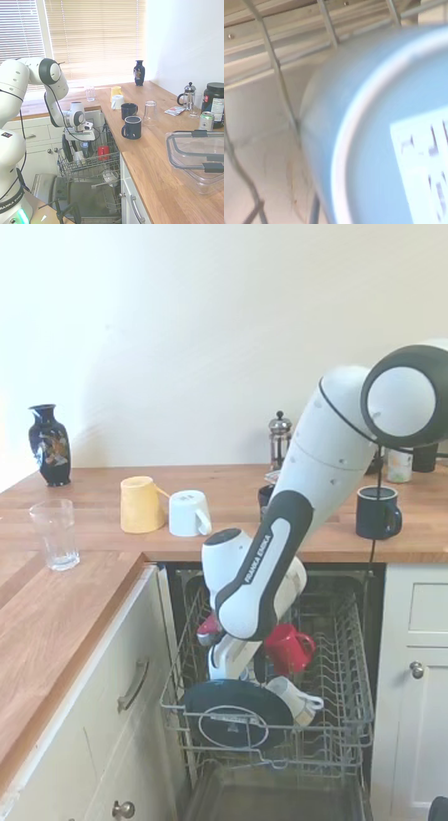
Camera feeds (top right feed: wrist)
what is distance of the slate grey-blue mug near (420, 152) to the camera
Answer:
~10.8 centimetres
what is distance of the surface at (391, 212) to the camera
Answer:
~10.8 centimetres
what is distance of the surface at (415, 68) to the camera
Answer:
~10.5 centimetres
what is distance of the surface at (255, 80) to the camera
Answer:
~48.6 centimetres
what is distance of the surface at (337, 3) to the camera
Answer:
~51.7 centimetres
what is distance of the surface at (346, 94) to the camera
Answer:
~11.2 centimetres
